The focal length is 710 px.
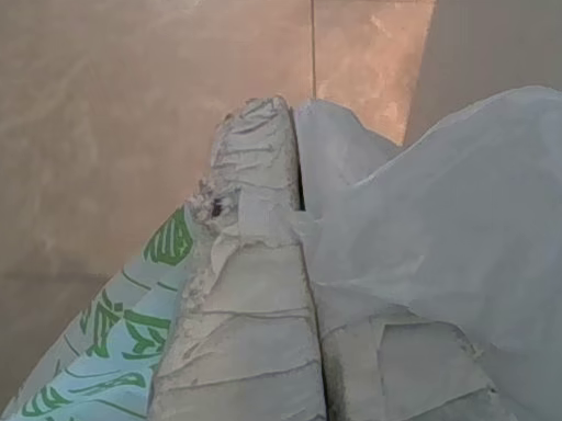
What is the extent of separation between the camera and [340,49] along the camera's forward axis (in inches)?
45.60

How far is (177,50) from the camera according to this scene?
113.8 centimetres

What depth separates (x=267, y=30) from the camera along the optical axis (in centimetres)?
118.2

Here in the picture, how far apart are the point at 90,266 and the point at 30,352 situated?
12.8 cm

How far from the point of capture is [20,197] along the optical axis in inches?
36.60

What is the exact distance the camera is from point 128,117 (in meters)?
1.035

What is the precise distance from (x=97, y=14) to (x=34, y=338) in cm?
62.4

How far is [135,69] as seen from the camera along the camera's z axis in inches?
43.52

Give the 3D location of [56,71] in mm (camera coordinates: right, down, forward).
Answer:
(-358, -221, 1094)

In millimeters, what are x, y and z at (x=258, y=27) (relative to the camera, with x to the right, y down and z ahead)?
(-40, -311, 1186)

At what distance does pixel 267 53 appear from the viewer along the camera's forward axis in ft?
3.749

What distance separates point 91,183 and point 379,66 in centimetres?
49.1

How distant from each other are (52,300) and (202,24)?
570 mm

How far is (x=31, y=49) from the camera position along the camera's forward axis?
1.128m

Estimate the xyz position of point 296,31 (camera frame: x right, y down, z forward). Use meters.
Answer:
(0.024, -0.304, 1.185)

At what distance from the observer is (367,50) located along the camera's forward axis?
1.157 m
